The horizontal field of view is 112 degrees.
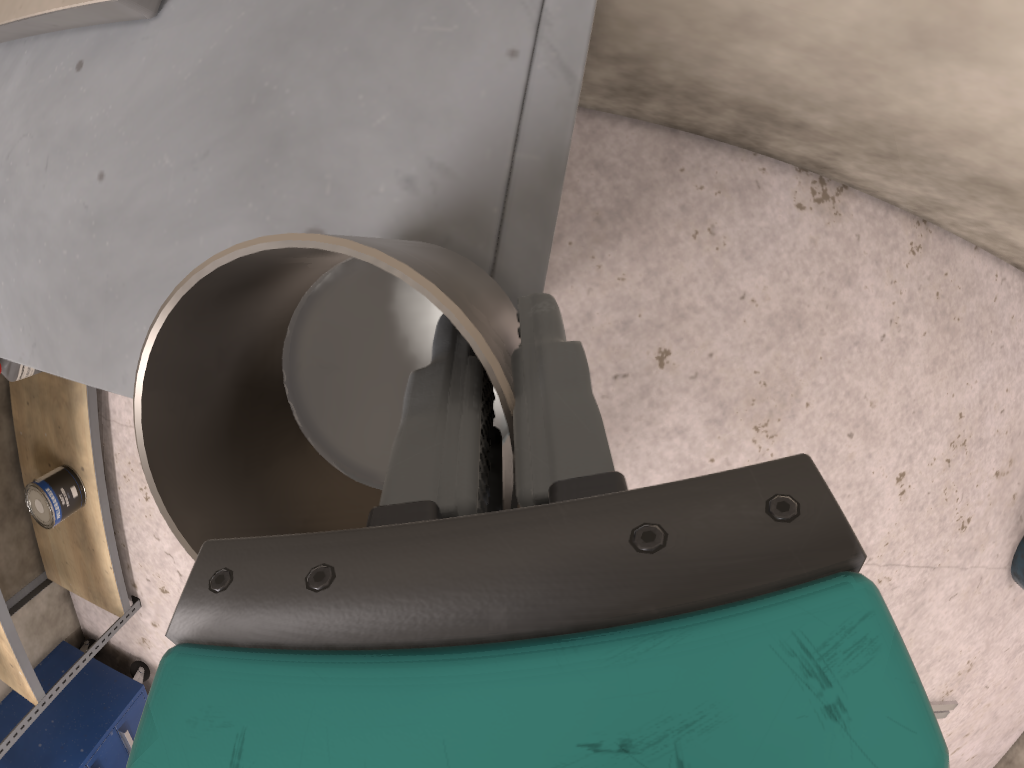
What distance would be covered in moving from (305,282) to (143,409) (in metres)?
0.082

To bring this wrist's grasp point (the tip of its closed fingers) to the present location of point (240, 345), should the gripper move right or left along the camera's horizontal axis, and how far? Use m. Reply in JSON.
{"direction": "left", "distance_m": 0.089}

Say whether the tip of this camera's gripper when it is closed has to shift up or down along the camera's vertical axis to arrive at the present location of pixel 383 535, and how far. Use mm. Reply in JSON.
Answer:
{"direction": "down", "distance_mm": 33}

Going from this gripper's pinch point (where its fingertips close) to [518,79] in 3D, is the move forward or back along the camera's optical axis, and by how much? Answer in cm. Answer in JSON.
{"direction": "forward", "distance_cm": 5.2}

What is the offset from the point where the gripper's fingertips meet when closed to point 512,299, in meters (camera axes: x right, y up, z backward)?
(0.002, 0.025, -0.077)

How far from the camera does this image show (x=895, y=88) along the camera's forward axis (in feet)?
1.574

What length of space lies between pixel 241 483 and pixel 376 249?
4.03 inches

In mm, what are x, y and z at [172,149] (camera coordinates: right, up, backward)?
(-179, 124, -216)

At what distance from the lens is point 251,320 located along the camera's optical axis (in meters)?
0.158

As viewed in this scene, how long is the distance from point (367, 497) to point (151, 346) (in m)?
0.112

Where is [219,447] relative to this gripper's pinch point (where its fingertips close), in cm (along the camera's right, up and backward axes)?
(-9.3, -3.3, 0.3)

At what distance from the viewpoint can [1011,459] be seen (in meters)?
1.156

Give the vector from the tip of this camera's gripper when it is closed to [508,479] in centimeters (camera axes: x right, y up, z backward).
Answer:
(0.1, -3.9, 0.7)

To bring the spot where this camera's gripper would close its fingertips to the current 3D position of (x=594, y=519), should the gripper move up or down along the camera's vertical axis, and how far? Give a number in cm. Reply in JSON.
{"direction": "down", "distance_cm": 2.9}

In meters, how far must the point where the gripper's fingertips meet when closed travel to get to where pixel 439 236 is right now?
0.094

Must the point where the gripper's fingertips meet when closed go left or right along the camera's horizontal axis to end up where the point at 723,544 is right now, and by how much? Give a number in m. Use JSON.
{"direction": "right", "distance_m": 0.027}

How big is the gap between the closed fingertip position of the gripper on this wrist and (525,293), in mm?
81

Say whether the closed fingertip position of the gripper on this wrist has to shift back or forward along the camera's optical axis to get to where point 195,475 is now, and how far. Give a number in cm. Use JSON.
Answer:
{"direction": "back", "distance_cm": 1.8}

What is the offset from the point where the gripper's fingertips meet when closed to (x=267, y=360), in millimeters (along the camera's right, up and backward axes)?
(-91, -3, -31)

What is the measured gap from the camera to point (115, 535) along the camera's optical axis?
136.2cm
